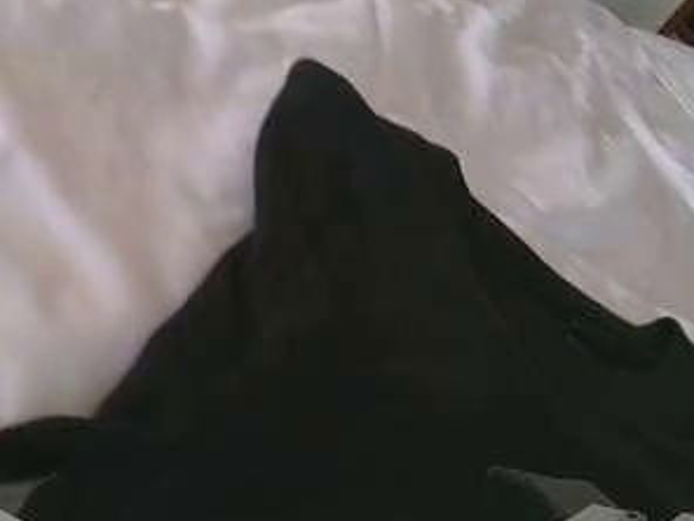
Work out how far the surface at 395,442 is from the surface at 493,402. About 6.0 centimeters.
Work out how far the black cloth at 411,336 is from the surface at 641,59. About 128.5 centimeters.
Work out how far the surface at 451,212 is from the surface at 233,64. About 12.5 centimeters.
Work out how far the surface at 118,240 is from the surface at 322,130. About 14.3 centimeters.
Depth-wise, which is further back, the black cloth at 411,336 or the surface at 451,212? The surface at 451,212.
If you measured from the camera, would the surface at 322,130 or the surface at 118,240 be closer? The surface at 118,240.
I'd like the distance from the camera to the surface at 395,442. About 30.5 centimeters.
